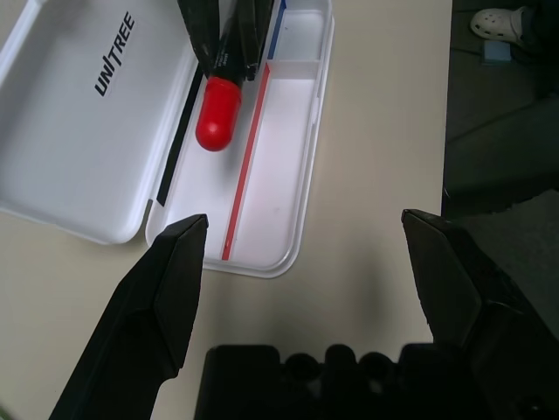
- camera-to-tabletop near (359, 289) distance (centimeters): 18
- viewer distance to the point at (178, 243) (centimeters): 10
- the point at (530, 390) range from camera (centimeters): 7
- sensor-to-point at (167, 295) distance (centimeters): 8
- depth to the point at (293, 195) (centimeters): 20
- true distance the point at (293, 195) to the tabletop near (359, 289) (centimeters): 6
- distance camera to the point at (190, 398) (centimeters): 17
